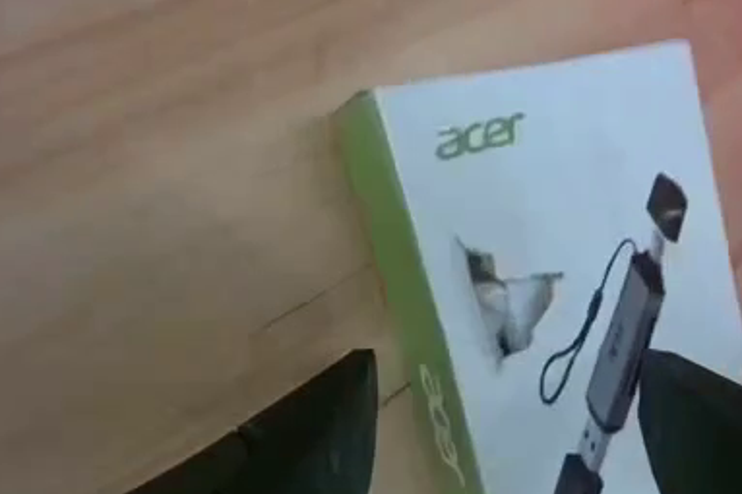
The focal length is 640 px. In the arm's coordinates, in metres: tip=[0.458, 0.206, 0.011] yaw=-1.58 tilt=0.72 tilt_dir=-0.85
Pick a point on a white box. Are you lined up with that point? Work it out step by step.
White box: pixel (572, 326)
Where the gripper would land, going straight down: (507, 379)
Gap right in the picture ≈ 0.015 m
Gap up in the picture ≈ 0.009 m
Picture right, in the arm's axes = (cos(yaw), sin(yaw)) = (cos(-1.58), sin(-1.58)) = (-0.009, -1.000)
Picture up, in the arm's axes = (-sin(yaw), cos(yaw)) = (1.000, -0.009)
Move = gap right × picture right + gap up × picture up = 0.015 × (-0.009, -1.000) + 0.009 × (1.000, -0.009) = (0.009, -0.015) m
New position = tip + move = (0.458, 0.206) + (0.009, -0.015) = (0.467, 0.191) m
Distance to move = √(0.009² + (-0.015)²) = 0.017 m
Lined up (within 0.02 m)? 0.017 < 0.02, so yes
